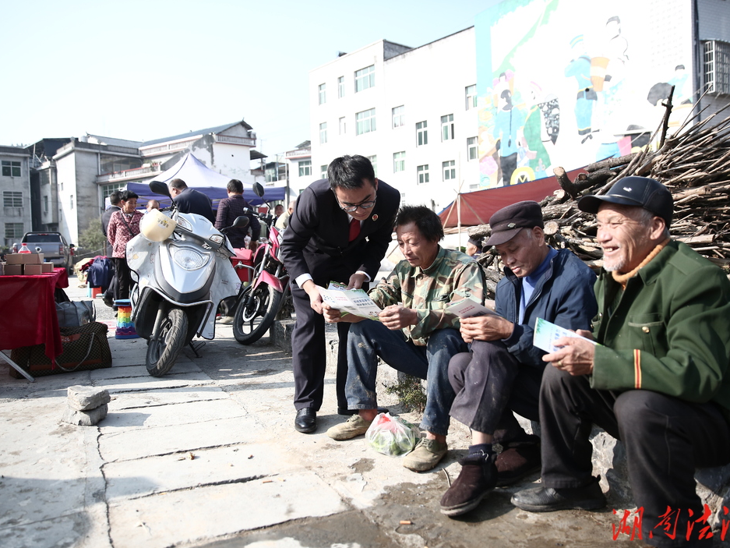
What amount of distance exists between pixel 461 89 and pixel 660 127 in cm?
2240

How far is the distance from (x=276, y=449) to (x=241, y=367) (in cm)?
215

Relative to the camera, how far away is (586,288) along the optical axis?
237cm

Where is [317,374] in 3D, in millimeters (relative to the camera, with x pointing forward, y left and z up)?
(3449, 295, -626)

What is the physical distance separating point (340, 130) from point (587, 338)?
33821mm

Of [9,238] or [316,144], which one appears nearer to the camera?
[316,144]

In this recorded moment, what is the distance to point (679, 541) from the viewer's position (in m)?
1.74

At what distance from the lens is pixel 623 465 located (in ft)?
7.45

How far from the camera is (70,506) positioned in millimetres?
2324

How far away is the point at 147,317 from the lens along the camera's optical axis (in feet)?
16.0

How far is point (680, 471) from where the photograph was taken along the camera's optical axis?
1.73 meters

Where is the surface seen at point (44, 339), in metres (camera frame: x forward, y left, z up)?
(4.45, 2.56, -0.52)

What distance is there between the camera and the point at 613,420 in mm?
2033

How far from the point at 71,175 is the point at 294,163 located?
17.8m

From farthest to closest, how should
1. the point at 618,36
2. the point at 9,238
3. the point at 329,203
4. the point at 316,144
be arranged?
the point at 9,238
the point at 316,144
the point at 618,36
the point at 329,203

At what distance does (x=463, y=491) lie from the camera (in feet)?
7.28

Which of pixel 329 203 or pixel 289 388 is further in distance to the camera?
pixel 289 388

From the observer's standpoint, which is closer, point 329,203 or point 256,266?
point 329,203

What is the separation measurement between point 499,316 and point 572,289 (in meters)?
0.33

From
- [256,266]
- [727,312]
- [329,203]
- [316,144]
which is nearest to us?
[727,312]

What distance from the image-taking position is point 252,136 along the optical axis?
48476 mm

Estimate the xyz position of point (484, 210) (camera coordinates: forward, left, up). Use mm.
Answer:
(11890, -2589, 1360)

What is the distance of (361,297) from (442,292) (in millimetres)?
453
